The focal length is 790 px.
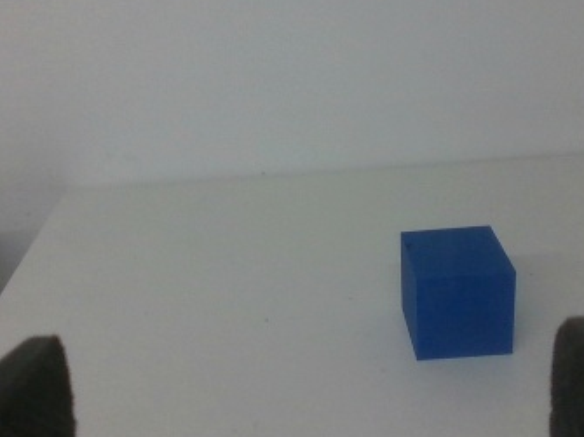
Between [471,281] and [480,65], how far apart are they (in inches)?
10.68

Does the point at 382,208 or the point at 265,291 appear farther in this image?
the point at 382,208

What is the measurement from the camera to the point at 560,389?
0.380 ft

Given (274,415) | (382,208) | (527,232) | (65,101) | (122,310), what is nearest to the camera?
(274,415)

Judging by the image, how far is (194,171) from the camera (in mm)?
665

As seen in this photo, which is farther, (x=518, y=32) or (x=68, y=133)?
(x=68, y=133)

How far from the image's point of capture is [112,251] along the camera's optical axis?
1.877ft

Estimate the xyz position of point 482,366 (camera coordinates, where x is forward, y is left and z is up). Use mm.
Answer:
(419, -100, -78)

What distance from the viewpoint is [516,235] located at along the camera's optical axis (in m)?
0.541

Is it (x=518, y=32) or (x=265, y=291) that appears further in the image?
(x=518, y=32)

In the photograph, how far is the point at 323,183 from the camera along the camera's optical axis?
647 mm

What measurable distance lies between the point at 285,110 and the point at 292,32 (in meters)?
0.065

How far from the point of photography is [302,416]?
39.8cm

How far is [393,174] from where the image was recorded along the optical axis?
2.138 feet

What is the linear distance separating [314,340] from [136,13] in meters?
0.304

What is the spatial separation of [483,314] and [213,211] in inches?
10.45

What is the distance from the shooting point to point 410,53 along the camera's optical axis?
0.617 meters

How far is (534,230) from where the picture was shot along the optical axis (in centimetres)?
54.7

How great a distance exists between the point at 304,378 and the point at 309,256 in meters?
0.129

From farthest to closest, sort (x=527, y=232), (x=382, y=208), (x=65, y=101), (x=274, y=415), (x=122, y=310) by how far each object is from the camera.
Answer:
(x=65, y=101) > (x=382, y=208) > (x=527, y=232) > (x=122, y=310) > (x=274, y=415)

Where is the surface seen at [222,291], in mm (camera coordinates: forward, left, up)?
(509, 45, -47)

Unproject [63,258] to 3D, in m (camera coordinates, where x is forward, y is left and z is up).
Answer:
(0.571, 0.164, -0.029)
